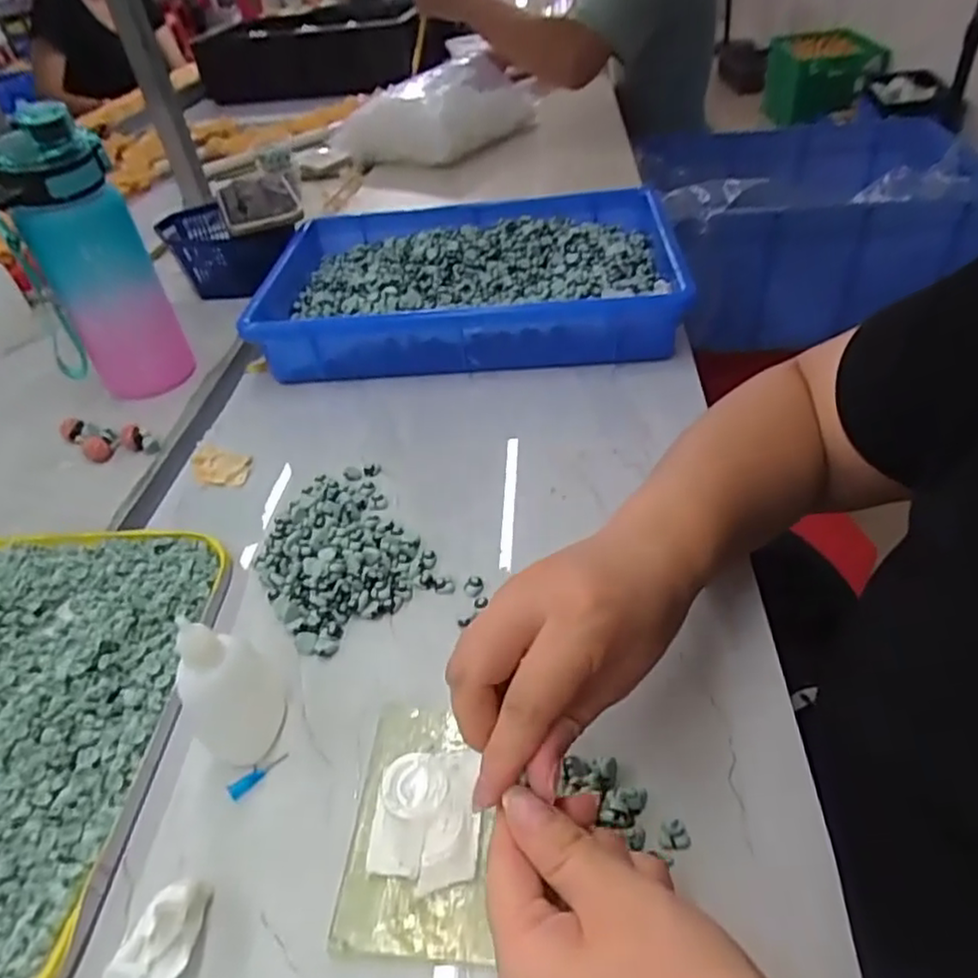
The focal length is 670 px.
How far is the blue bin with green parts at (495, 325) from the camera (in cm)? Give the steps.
Endpoints: (238, 319), (695, 288)
Real span: about 42.7 cm
Span in pixels = sqrt((695 - 238)^2 + (319 - 288)^2) = 458 px
Depth = focal length * real span / span in pixels = 670 * 42.7 / 458 = 62.5 cm
